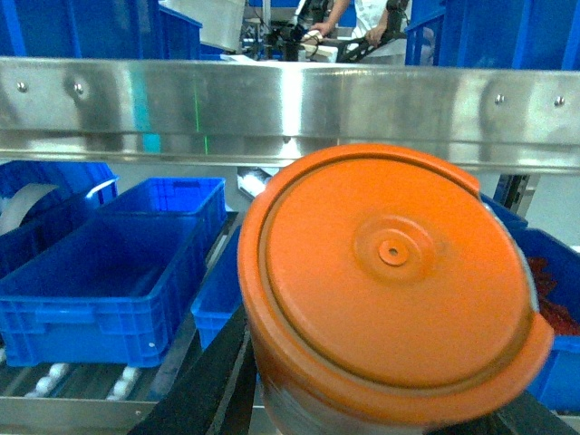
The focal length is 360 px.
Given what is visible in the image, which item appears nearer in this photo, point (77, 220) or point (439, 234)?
point (439, 234)

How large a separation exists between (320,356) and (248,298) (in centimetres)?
1.5

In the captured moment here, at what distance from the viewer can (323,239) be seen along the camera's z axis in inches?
2.44

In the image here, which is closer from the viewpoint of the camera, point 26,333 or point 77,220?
point 26,333

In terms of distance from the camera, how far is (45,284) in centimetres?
82.2

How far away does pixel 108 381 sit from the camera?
707mm

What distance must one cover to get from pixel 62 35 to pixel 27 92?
12.8 centimetres

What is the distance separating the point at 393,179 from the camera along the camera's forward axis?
0.065 metres

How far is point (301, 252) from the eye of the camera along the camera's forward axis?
0.062 meters

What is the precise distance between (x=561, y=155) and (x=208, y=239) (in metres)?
0.956

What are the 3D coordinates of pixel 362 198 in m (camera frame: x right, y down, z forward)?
(0.012, -0.005, 0.064)

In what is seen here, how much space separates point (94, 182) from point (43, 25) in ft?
3.354

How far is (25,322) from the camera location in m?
0.673

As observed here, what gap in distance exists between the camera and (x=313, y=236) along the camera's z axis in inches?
2.45

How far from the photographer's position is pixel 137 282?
1.008 meters

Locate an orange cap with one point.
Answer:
[395,289]

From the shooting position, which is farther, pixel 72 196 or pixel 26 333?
pixel 72 196

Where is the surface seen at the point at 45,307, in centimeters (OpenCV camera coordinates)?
(-45.2, 14.9, 65.3)
